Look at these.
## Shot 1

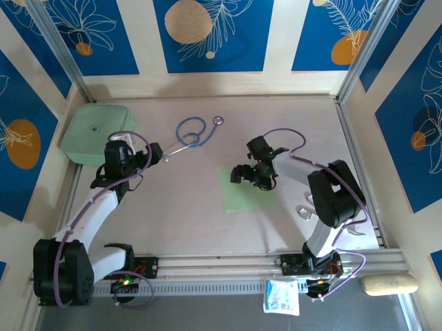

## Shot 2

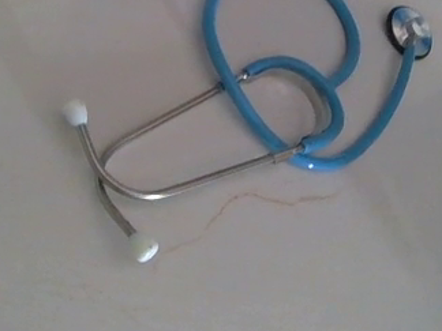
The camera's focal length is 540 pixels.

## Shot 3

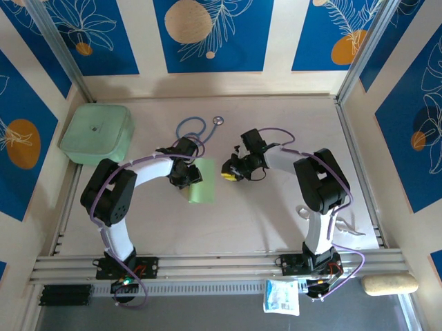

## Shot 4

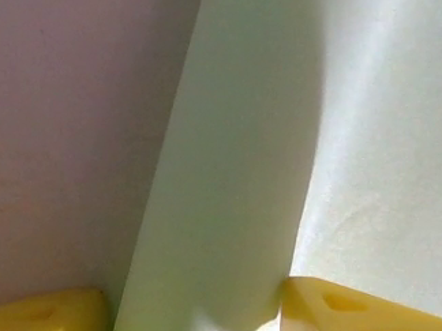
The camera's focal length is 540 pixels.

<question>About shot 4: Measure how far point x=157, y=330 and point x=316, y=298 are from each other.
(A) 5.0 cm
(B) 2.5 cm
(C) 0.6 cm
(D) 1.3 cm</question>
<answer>(B) 2.5 cm</answer>
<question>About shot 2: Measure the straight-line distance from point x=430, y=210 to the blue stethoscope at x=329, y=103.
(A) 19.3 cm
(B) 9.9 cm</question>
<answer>(B) 9.9 cm</answer>
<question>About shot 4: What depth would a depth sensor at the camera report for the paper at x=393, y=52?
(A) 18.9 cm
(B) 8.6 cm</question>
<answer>(B) 8.6 cm</answer>
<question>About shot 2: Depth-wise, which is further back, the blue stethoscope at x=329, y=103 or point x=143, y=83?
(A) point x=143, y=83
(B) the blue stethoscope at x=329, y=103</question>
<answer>(B) the blue stethoscope at x=329, y=103</answer>
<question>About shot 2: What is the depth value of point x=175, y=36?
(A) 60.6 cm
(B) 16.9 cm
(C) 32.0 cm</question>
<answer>(C) 32.0 cm</answer>
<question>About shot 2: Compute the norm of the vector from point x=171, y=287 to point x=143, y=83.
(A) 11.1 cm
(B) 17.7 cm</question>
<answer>(A) 11.1 cm</answer>
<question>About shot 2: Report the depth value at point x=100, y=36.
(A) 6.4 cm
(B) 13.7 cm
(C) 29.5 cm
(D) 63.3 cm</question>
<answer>(C) 29.5 cm</answer>
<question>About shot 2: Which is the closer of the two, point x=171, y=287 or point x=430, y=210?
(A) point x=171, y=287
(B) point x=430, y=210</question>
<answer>(A) point x=171, y=287</answer>
